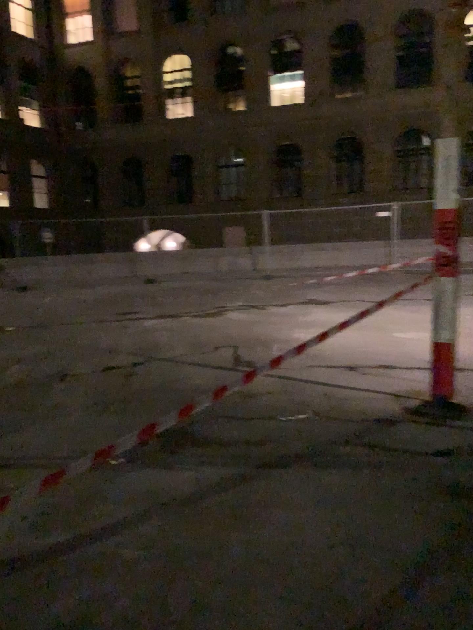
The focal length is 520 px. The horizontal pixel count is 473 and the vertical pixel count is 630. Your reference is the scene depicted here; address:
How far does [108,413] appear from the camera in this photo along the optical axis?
14.3 ft

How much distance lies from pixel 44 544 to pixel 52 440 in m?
1.36

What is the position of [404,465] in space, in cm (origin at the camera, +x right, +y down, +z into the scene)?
(99, 92, 308)

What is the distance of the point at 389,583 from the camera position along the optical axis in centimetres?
209

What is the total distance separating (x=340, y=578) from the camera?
7.04 ft

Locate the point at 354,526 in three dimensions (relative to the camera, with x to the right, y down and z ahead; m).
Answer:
(0.57, 1.04, 2.49)

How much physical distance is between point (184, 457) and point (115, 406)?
1328mm

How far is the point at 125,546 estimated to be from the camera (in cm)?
248

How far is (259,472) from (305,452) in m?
0.39

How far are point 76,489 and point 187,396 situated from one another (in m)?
1.70

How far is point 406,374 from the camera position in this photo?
4887mm

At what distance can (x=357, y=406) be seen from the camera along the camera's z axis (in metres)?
4.14

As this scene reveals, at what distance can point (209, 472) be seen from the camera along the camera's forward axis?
3.18 m

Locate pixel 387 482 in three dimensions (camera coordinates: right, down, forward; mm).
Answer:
(835, 962, 2893)

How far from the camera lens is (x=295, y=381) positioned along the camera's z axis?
4.89 m

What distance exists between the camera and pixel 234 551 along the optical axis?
7.81 ft

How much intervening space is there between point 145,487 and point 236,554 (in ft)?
2.90
